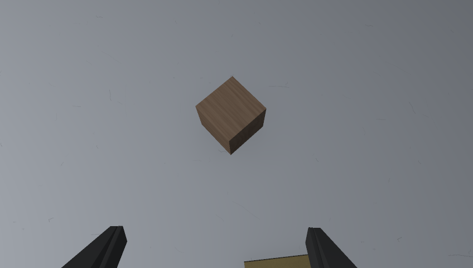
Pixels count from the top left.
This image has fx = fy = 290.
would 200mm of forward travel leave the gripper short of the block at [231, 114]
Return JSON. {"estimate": false}
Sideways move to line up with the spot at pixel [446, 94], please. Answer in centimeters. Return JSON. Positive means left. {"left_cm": -20.7}
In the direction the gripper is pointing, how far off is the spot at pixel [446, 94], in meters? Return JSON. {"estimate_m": 0.159}
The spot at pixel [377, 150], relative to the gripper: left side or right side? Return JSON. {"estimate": "right"}
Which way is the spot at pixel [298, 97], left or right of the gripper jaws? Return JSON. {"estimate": "right"}
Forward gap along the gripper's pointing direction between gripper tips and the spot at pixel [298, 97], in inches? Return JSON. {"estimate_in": 6.2}
